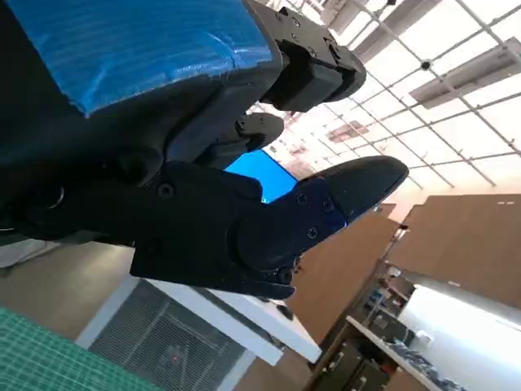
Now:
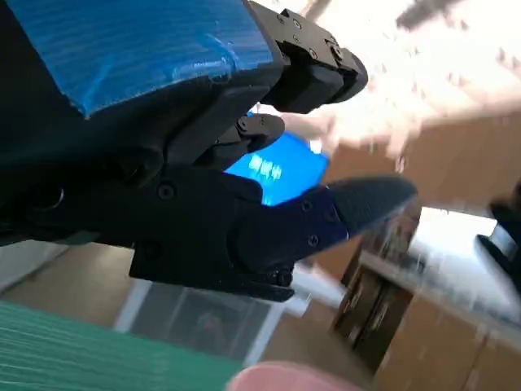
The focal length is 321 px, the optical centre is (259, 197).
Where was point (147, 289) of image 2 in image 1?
[118, 308]
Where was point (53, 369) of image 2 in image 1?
out of view
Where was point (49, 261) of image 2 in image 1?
[29, 259]
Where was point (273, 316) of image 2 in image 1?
[244, 361]
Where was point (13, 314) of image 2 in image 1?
out of view
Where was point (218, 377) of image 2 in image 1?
out of view
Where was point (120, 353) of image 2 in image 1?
[58, 364]
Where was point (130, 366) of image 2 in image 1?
[65, 380]
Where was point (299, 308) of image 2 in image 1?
[273, 356]
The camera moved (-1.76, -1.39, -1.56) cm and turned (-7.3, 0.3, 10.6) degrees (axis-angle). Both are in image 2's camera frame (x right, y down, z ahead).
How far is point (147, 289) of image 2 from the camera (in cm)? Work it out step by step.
Same point in image 1: (118, 308)
Lens distortion: small
With the camera's turn undone = (118, 308) rotated by (7.3, -0.3, -10.6) degrees = (140, 287)
Shift in x = 140 - 147 = -7 px, too small to triangulate
Depth by eye ≈ 111.6 cm
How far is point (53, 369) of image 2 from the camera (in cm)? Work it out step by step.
Same point in image 1: out of view, so can't triangulate
Depth by eye ≈ 28.3 cm
